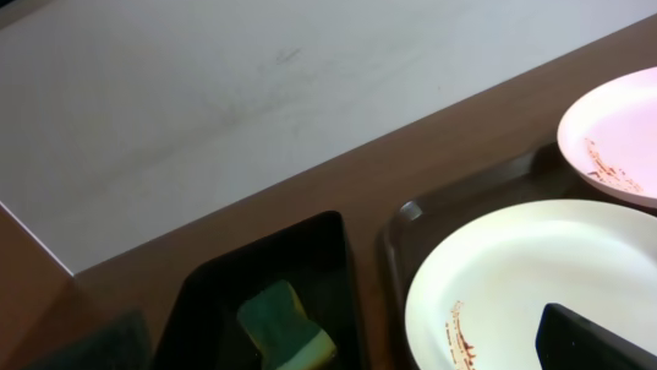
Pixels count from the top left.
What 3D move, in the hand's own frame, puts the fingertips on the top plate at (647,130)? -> right by 27.4 cm, then down by 3.8 cm, then forward by 27.4 cm
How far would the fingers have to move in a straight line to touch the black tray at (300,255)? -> 33.4 cm
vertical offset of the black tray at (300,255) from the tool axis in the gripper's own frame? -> down by 17.9 cm
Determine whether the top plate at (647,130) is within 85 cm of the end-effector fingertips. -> yes
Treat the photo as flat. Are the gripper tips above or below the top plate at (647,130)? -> below
